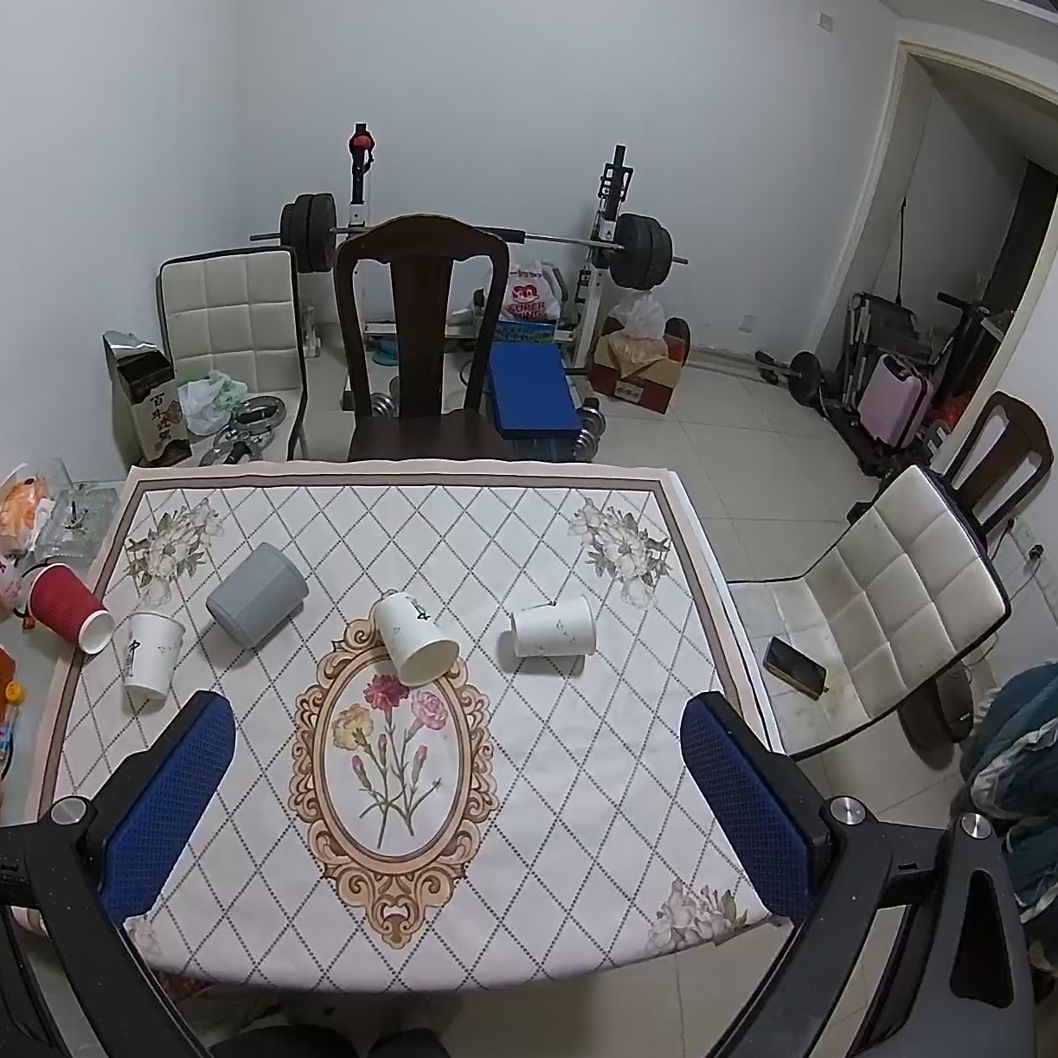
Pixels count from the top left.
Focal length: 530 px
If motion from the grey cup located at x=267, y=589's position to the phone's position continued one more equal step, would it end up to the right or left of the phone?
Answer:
right
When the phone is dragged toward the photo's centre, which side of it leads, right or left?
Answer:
left
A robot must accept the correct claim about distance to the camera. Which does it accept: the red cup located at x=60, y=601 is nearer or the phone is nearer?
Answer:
the red cup is nearer
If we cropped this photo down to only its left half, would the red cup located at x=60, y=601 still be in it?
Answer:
yes
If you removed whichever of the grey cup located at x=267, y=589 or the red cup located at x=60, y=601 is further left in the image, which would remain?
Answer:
the grey cup
